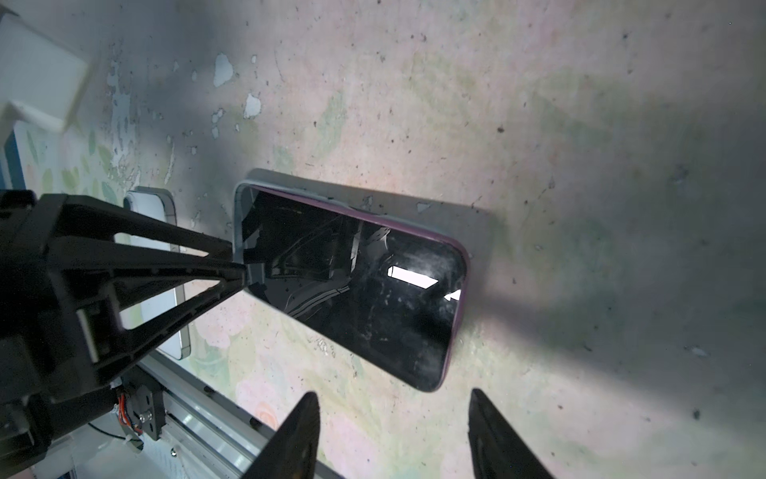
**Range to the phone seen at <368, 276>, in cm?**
13.6 centimeters

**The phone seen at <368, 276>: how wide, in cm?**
7.2 centimeters

